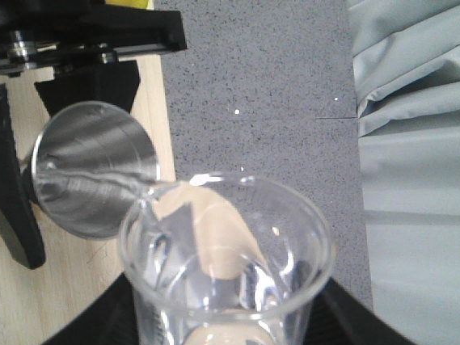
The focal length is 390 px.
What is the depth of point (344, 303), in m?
0.090
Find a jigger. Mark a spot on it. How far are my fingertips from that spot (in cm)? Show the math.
Where the fingertips would meet: at (227, 292), depth: about 11.7 cm
Jigger: at (94, 157), depth: about 14.7 cm
Forward = object depth - fingertip depth = 14.7 - 11.7 = 3.0 cm
Right of the fingertips: about -4.9 cm
Down from the fingertips: about -4.2 cm
Straight-line distance = sqrt(forward^2 + right^2 + down^2) = sqrt(3.0^2 + (-4.9)^2 + (-4.2)^2) = 7.1 cm
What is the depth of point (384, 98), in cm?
52.1
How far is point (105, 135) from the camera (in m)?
0.143
